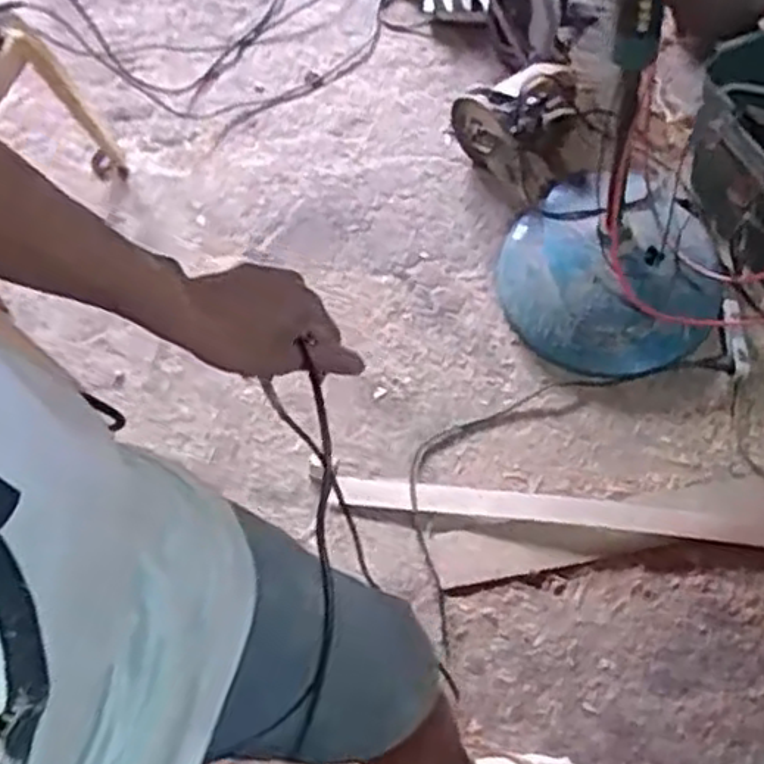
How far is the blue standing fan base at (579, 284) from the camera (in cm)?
161.2
